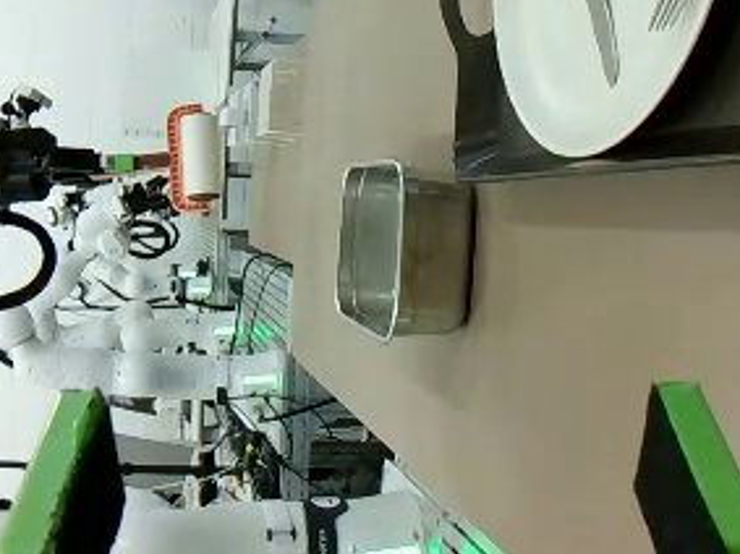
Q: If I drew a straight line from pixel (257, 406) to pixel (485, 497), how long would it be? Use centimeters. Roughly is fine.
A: Straight line: 168 cm.
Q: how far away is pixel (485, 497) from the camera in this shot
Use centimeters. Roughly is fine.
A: Somewhere near 62 cm.
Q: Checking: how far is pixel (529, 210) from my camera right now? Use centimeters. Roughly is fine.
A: About 57 cm.
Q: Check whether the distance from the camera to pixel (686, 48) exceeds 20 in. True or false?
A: false
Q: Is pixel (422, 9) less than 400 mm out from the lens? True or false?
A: false
